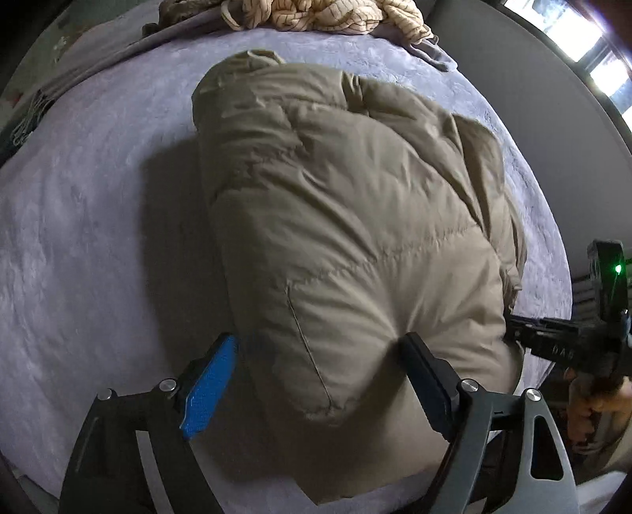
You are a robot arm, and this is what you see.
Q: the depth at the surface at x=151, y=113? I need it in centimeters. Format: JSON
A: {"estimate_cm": 24.8}
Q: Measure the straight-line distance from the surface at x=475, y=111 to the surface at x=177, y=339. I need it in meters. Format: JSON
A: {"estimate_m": 0.674}
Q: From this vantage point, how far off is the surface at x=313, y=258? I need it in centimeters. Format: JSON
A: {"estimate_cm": 11.1}
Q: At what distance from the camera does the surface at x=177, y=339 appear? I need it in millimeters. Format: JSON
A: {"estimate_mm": 188}
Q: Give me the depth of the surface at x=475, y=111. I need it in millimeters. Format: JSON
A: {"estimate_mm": 384}
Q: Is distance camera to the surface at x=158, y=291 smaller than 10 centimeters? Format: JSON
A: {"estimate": false}
